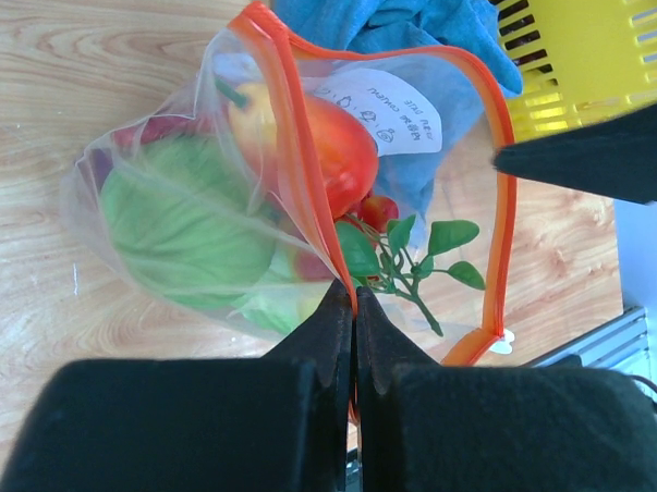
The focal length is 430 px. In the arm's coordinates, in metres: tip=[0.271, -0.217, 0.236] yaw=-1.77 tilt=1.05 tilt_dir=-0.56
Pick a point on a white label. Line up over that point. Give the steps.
White label: pixel (364, 95)
Spot straight below the gripper: (207, 277)
Offset right in the image: about 0.020 m
Offset up in the image: about 0.086 m
Image right, in the arm's axes = (cos(yaw), sin(yaw)) = (cos(-1.77), sin(-1.77)) = (-0.198, -0.980)
Image up, in the arm's axes = (-sin(yaw), cos(yaw)) = (0.980, -0.198)
Move = offset right * image right + offset up * image up = 0.020 * (-0.198, -0.980) + 0.086 * (0.980, -0.198) = (0.080, -0.037) m
Target = tip + move = (0.271, -0.217) + (0.080, -0.037) = (0.351, -0.254) m
Length of the move = sqrt(0.080^2 + (-0.037)^2) = 0.088 m
Lined up already (within 0.02 m)? 0.088 >= 0.02, so no
